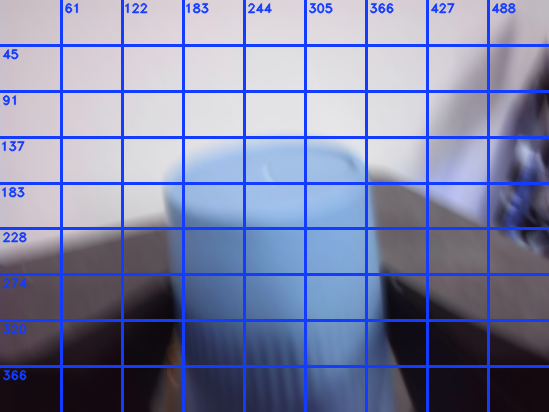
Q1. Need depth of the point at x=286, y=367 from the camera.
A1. 9.3 centimetres

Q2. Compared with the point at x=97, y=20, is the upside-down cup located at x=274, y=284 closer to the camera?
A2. Yes

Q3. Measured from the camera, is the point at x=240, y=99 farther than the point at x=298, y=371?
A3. Yes

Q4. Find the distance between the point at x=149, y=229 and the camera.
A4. 69.9 centimetres

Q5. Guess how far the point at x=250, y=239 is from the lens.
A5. 8.6 centimetres

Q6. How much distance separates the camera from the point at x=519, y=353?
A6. 8.0 centimetres

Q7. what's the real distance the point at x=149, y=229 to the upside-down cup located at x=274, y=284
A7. 65.4 centimetres

